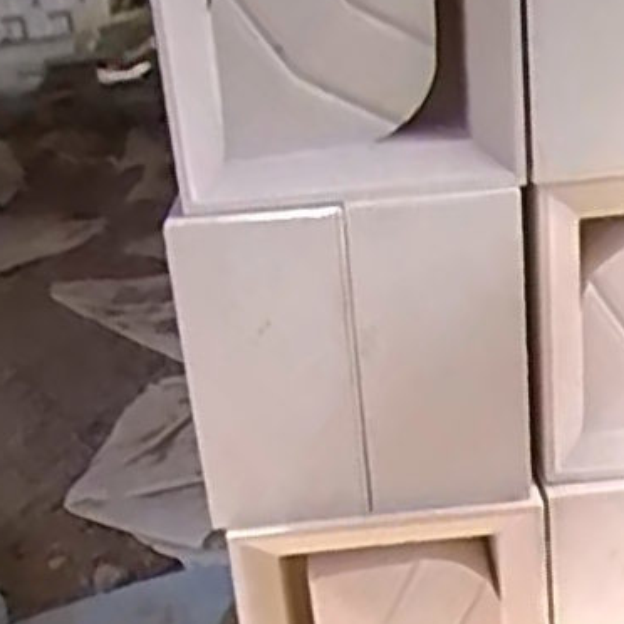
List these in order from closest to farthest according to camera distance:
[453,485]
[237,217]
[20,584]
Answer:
1. [237,217]
2. [453,485]
3. [20,584]

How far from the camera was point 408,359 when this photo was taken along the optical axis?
2.193 feet

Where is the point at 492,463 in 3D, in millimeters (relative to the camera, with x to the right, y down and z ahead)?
(113, 95, 687)

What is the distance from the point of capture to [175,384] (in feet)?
5.01

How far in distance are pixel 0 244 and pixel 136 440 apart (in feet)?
3.41

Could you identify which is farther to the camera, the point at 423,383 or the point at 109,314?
the point at 109,314

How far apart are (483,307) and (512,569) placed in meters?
0.19

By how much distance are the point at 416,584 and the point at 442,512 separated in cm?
6.5

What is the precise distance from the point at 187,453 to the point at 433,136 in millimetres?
736

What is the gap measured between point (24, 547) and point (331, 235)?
65.0 cm

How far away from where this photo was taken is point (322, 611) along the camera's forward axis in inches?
28.87

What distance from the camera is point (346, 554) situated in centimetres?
71.3

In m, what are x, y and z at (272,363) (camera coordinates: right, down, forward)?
(-0.023, 0.030, 0.658)

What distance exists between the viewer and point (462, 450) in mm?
685

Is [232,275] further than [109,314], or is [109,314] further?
[109,314]

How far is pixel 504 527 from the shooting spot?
704mm

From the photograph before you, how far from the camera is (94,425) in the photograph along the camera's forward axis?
1.46m

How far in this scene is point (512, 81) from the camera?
24.44 inches

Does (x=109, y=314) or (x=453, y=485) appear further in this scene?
(x=109, y=314)

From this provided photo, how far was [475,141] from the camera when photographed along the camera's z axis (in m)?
0.64

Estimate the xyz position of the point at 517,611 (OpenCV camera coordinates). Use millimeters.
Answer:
(138, 202, 734)

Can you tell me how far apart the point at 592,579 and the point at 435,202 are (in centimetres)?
27.7

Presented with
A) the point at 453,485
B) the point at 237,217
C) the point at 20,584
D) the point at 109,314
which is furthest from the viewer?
the point at 109,314
